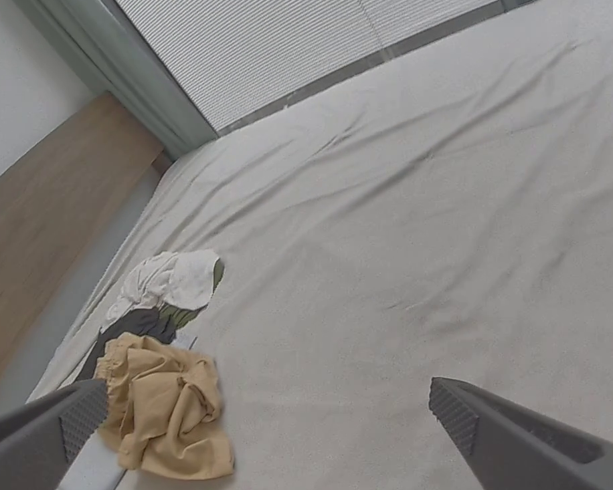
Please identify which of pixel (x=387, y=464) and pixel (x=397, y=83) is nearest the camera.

Pixel (x=387, y=464).

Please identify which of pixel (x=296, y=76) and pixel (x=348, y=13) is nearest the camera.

Pixel (x=348, y=13).

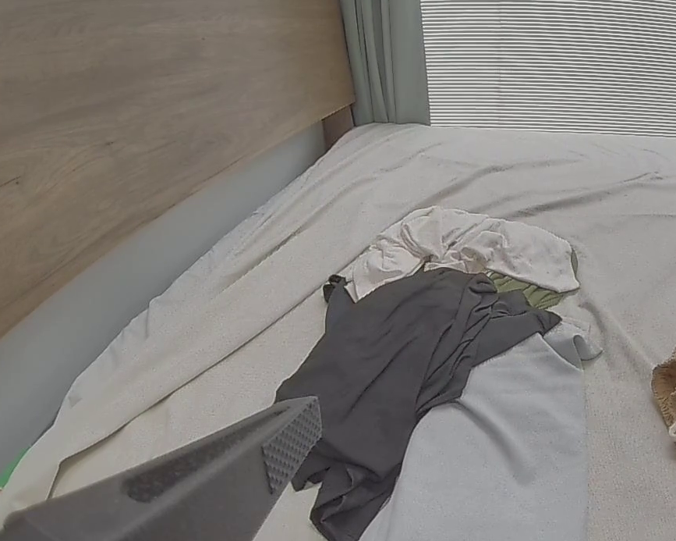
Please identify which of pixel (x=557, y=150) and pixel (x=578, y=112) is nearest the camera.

Pixel (x=557, y=150).

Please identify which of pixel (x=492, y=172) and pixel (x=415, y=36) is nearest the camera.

Pixel (x=492, y=172).

